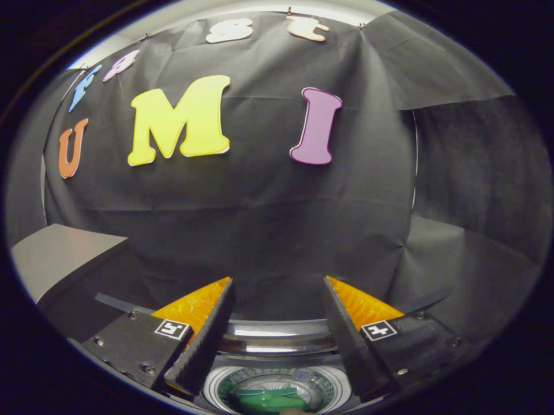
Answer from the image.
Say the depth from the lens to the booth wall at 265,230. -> 0.589m.
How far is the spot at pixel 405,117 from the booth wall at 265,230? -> 0.671m.
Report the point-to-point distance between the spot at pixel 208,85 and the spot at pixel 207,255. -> 0.651m.
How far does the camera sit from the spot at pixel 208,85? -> 0.425m.
